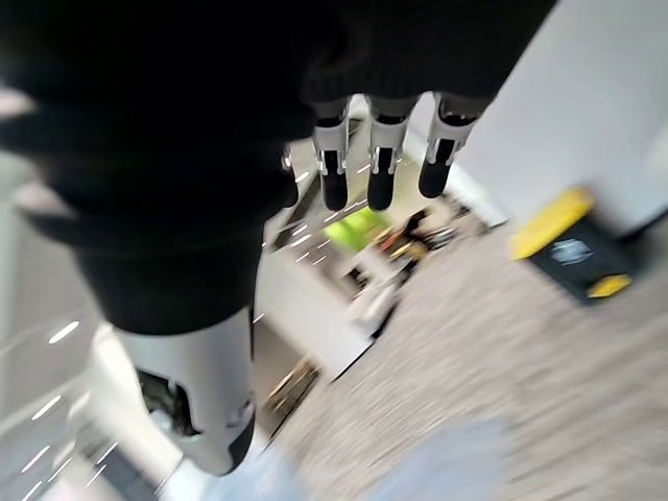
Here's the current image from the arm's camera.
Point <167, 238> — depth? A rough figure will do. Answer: Its depth is about 7 cm.
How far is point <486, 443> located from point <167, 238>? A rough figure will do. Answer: They're about 154 cm apart.
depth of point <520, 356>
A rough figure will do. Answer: Maybe 150 cm.
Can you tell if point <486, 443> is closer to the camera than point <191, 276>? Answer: No.
